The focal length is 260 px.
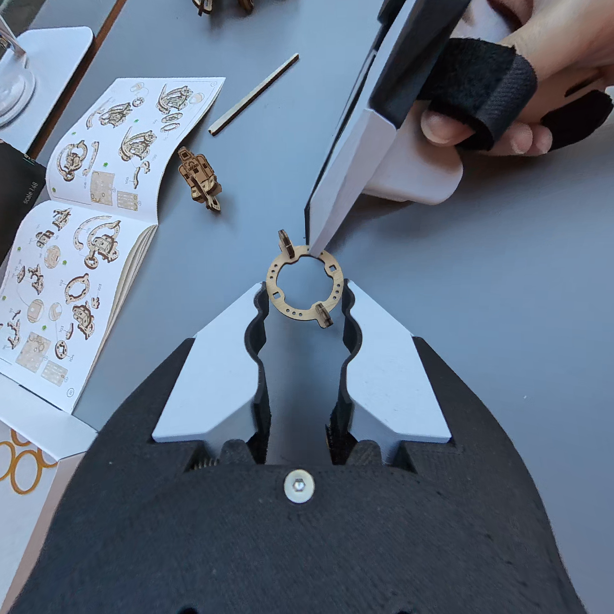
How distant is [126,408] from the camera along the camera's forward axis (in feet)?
0.23

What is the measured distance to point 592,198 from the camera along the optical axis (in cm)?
13.6

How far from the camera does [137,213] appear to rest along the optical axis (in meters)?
0.21

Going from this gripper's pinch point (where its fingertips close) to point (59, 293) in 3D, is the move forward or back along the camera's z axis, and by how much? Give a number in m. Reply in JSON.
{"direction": "forward", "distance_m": 0.058}

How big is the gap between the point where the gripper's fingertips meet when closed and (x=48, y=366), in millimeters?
214

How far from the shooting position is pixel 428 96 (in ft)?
0.33

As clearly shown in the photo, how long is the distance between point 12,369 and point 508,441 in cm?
32.1

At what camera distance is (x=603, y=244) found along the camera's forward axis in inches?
5.10

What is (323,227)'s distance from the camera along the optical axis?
0.12 m

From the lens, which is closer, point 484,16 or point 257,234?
point 484,16

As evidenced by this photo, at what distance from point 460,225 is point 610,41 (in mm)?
77

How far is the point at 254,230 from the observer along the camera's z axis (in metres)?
0.18

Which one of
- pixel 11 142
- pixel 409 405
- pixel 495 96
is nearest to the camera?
pixel 409 405

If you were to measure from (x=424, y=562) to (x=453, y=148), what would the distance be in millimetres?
142

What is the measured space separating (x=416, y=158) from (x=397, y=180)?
1.2 centimetres

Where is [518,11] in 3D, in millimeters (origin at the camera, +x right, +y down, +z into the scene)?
(86, -120, 104)

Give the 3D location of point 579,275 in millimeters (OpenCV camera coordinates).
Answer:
(137, -16, 129)

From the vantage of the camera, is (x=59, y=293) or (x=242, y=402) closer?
(x=242, y=402)

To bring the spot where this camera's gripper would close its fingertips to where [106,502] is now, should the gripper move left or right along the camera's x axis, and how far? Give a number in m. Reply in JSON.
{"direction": "left", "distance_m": 0.040}

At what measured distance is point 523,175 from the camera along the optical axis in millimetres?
147

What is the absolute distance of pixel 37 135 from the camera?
0.29 metres

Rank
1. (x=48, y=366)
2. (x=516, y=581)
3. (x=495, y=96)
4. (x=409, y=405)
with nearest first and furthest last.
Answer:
(x=516, y=581) → (x=409, y=405) → (x=495, y=96) → (x=48, y=366)

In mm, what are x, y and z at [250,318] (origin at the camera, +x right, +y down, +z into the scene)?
(-23, 5, 103)

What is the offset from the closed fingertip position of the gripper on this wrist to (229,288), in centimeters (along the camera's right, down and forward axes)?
(-5.3, 0.1, 2.6)

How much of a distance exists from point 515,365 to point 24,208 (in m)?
0.42

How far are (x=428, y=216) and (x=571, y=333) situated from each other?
9.2 centimetres

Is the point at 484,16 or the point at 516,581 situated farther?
the point at 484,16
